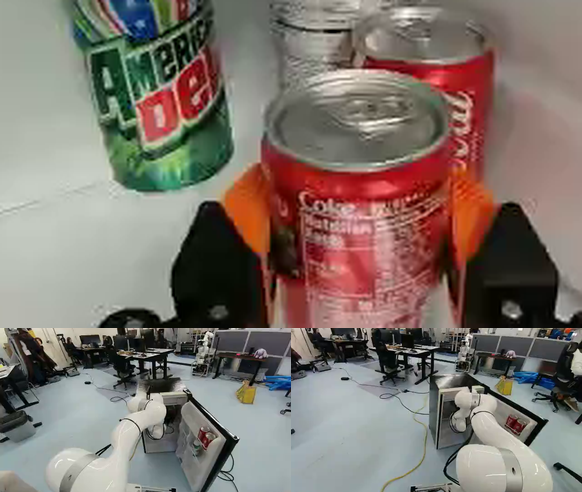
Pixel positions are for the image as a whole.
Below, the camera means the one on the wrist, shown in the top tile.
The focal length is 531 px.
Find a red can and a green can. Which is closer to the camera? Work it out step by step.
Red can: pixel (355, 288), depth ~ 13.5 cm
Green can: pixel (152, 65), depth ~ 24.3 cm
Comparison: 13.5 < 24.3
Closer to the camera: red can
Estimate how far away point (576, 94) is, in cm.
18.9
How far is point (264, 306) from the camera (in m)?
0.135
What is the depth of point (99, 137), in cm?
29.6
